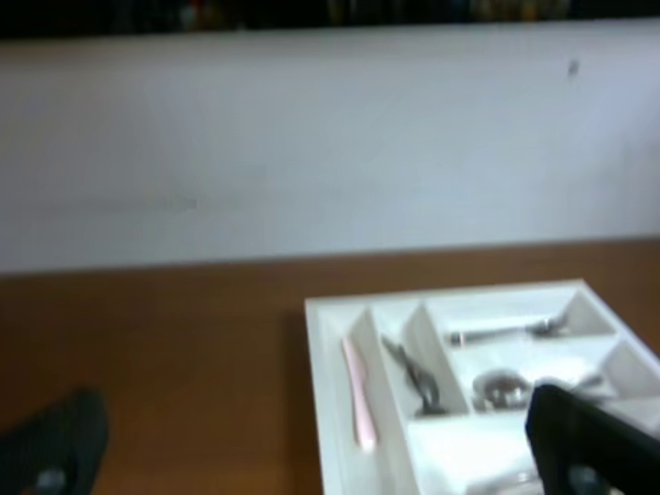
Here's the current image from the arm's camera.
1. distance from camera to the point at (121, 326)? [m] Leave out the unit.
0.69
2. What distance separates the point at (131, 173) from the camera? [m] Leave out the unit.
0.75
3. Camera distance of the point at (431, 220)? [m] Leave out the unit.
0.85
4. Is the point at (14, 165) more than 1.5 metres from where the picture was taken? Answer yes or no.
no
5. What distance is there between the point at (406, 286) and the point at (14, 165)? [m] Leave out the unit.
0.68
